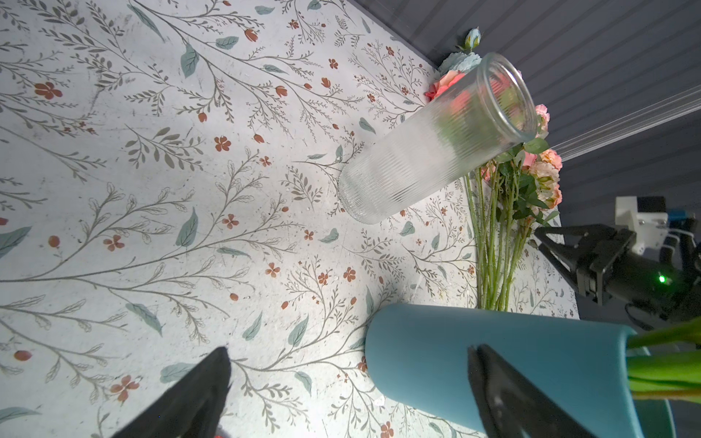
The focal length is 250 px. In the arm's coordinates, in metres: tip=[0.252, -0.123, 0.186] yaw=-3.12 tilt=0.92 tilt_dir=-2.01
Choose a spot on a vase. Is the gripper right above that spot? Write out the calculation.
Vase: at (568, 354)
Where the gripper would land: (257, 331)
Gap right in the image ≈ 0.137 m
Gap up in the image ≈ -0.007 m
Image right, in the arm's axes = (cos(yaw), sin(yaw)) = (cos(-3.12), sin(-3.12)) = (-1.000, -0.022)
Image up, in the arm's axes = (-sin(yaw), cos(yaw)) = (0.022, -1.000)
Move = gap right × image right + gap up × image up = 0.137 × (-1.000, -0.022) + (-0.007) × (0.022, -1.000) = (-0.137, 0.004) m
New position = tip + move = (0.252, -0.123) + (-0.137, 0.004) = (0.115, -0.119) m
Length of the move = √((-0.137)² + 0.004²) = 0.137 m
Lined up (within 0.02 m)? 0.137 ≥ 0.02, so no
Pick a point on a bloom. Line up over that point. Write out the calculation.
Bloom: at (113, 244)
Where the gripper would land: (257, 331)
Gap right in the image ≈ -0.119 m
Gap up in the image ≈ 0.067 m
Image right, in the arm's axes = (cos(yaw), sin(yaw)) = (cos(-3.12), sin(-3.12)) = (-1.000, -0.022)
Image up, in the arm's axes = (-sin(yaw), cos(yaw)) = (0.022, -1.000)
Move = gap right × image right + gap up × image up = -0.119 × (-1.000, -0.022) + 0.067 × (0.022, -1.000) = (0.120, -0.064) m
New position = tip + move = (0.252, -0.123) + (0.120, -0.064) = (0.372, -0.187) m
Length of the move = √(0.120² + (-0.064)²) = 0.136 m
Already lined up (within 0.02 m)? 0.136 ≥ 0.02, so no
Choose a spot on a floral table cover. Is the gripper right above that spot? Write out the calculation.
Floral table cover: at (188, 117)
Where the gripper would land: (257, 331)
Gap right in the image ≈ -0.089 m
Gap up in the image ≈ 0.191 m
Image right, in the arm's axes = (cos(yaw), sin(yaw)) = (cos(-3.12), sin(-3.12)) = (-1.000, -0.022)
Image up, in the arm's axes = (-sin(yaw), cos(yaw)) = (0.022, -1.000)
Move = gap right × image right + gap up × image up = -0.089 × (-1.000, -0.022) + 0.191 × (0.022, -1.000) = (0.093, -0.189) m
New position = tip + move = (0.252, -0.123) + (0.093, -0.189) = (0.345, -0.312) m
Length of the move = √(0.093² + (-0.189)²) = 0.211 m
Lined up (within 0.02 m)? 0.211 ≥ 0.02, so no
